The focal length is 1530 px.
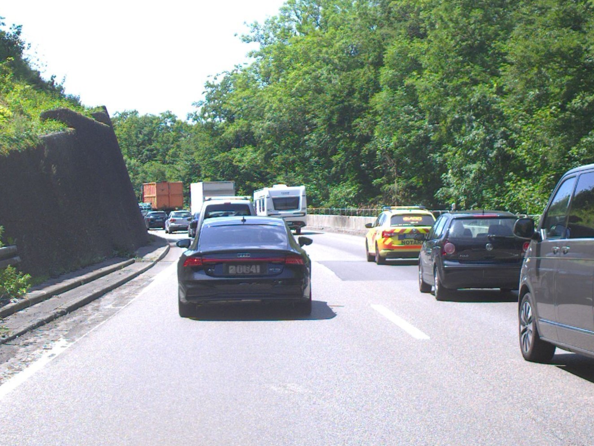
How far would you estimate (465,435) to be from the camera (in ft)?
34.8

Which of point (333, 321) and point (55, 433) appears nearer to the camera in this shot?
point (55, 433)

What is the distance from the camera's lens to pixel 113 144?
53.9 m

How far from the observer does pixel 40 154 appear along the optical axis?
1280 inches

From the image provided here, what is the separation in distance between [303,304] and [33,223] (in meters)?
9.48

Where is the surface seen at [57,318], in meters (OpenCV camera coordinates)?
(-3.29, 1.29, 20.99)

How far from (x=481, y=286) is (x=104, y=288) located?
7.94 metres

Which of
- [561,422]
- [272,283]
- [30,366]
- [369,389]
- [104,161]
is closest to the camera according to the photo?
[561,422]

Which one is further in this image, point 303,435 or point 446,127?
point 446,127

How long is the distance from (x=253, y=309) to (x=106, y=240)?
65.8ft

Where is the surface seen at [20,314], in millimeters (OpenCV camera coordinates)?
(-3769, 1238, 20826)

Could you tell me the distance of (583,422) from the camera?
11.2 meters

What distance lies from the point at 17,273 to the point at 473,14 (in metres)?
50.5

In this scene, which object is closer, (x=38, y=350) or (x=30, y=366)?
(x=30, y=366)

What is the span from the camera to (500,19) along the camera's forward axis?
2823 inches

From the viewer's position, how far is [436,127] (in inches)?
2845

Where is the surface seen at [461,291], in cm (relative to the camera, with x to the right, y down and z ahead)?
(258, 106, 2414)

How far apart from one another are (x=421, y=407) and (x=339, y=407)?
25.1 inches

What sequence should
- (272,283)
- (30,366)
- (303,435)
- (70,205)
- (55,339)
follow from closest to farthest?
(303,435), (30,366), (55,339), (272,283), (70,205)

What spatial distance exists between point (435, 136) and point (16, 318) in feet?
173

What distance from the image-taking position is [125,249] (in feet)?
144

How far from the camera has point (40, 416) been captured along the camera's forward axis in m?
11.4

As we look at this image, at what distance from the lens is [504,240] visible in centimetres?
2408
